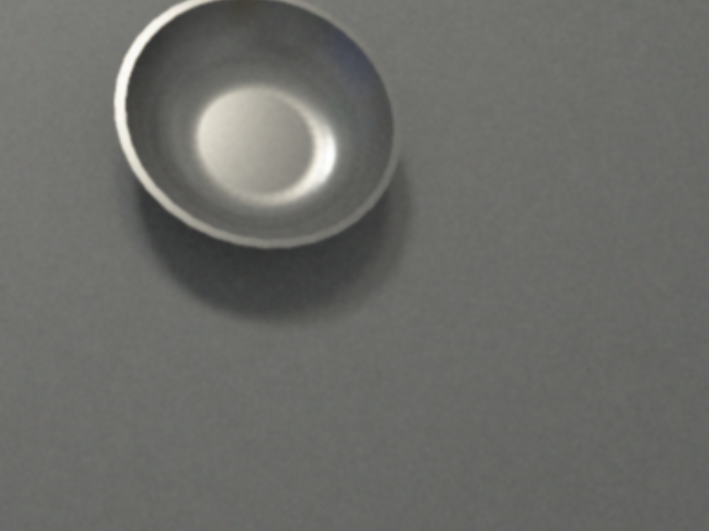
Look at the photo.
(1) From where this photo was taken, how far away is point (108, 358)? I need it in centimetres.
Solution: Maybe 29.1 cm.
(2) Now find how far point (134, 354) is from the bowl at (258, 119). I need it in centimetres.
Solution: About 10.5 cm apart.
(3) What's the camera depth reading for the bowl at (258, 119)? I need it in centimetres.
Solution: Depth: 33.4 cm.
(4) Find the distance between point (134, 354) and the camera. I need it in centimetres.
Solution: It's roughly 29.4 cm from the lens.
(5) camera to point (329, 10) longer than camera to point (249, 353)? Answer yes or no.
Solution: Yes
(6) In this picture, how far from the camera is point (430, 260)? I need it in centimetres.
Solution: About 33.5 cm.
(7) Say the depth of point (53, 97). I need it in centimetres.
Solution: The camera is 32.0 cm from point (53, 97).
(8) Say the depth of point (31, 55). I need it in centimetres.
Solution: The camera is 32.4 cm from point (31, 55).
